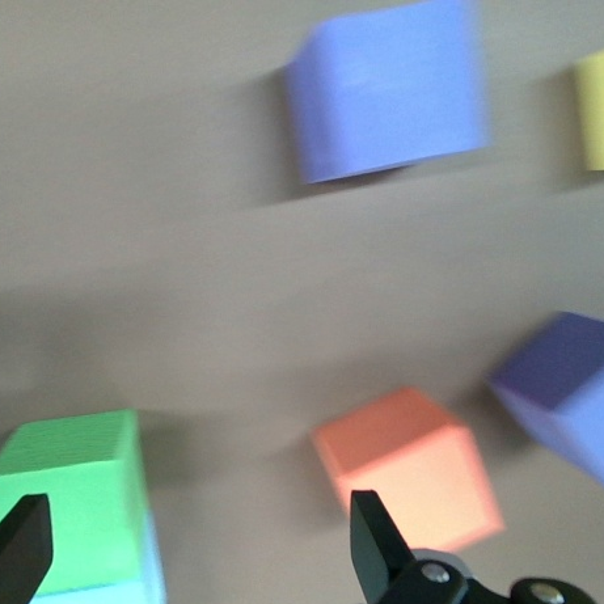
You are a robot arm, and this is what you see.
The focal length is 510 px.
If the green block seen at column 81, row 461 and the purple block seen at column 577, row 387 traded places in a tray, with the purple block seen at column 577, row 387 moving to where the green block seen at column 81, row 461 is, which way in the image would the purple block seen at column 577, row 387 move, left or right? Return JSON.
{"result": "left"}
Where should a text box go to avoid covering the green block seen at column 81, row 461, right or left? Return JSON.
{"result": "right"}
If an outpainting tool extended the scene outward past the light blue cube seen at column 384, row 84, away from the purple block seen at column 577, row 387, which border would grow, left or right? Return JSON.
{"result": "left"}
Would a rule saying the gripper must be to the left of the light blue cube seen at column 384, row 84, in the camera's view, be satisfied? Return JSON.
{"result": "yes"}
